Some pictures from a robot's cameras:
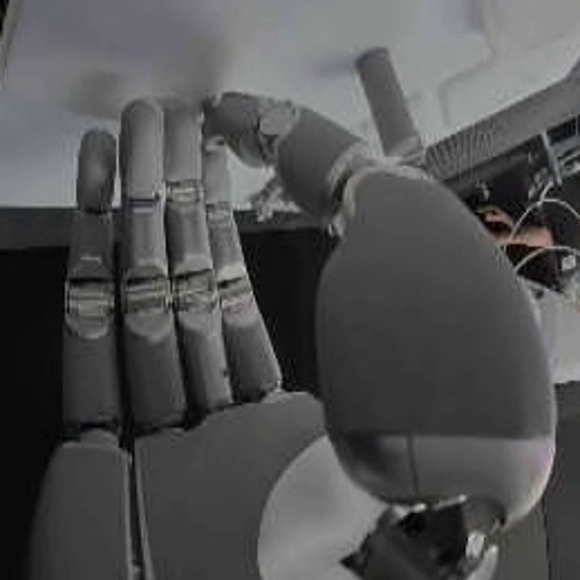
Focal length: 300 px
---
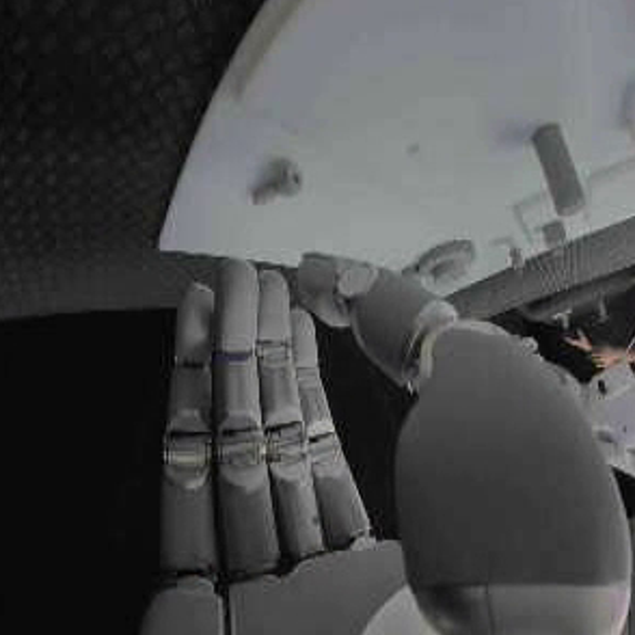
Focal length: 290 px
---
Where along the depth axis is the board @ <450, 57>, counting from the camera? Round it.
8 centimeters
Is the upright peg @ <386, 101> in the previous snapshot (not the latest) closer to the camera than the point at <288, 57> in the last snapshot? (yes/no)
No
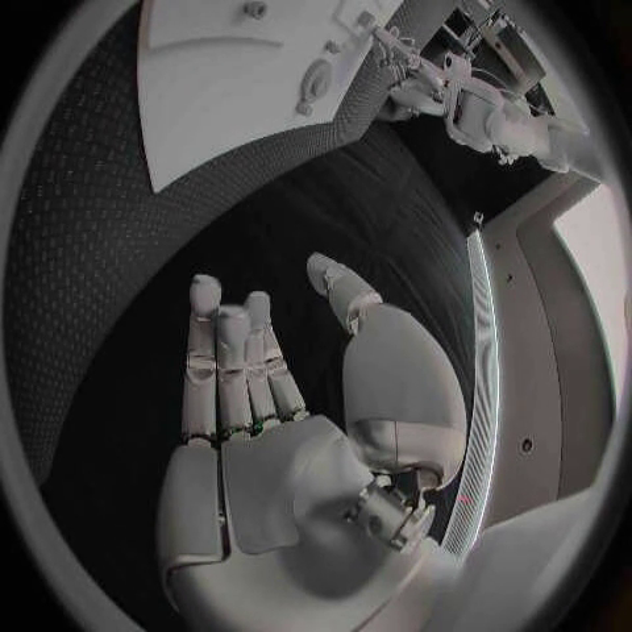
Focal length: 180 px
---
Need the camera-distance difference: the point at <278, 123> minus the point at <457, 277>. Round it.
-124 centimeters
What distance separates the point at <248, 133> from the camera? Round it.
18 centimeters
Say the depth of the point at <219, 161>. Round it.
18 centimeters
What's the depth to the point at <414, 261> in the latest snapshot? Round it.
116 centimeters
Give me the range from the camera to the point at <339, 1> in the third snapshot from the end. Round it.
8 centimeters
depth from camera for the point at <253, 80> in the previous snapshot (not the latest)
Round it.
9 centimeters
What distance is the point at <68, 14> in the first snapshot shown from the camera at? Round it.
5 centimeters
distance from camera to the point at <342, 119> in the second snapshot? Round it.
11 centimeters
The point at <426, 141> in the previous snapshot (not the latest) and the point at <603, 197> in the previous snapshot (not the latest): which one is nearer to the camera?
The point at <426, 141> in the previous snapshot (not the latest)
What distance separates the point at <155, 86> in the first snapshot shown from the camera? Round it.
9 centimeters
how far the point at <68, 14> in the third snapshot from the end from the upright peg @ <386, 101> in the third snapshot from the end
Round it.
11 centimeters
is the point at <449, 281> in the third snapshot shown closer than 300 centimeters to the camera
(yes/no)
Yes
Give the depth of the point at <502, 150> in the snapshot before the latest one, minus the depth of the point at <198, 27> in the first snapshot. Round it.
6 centimeters
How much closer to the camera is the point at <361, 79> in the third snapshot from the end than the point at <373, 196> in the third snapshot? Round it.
105 centimeters
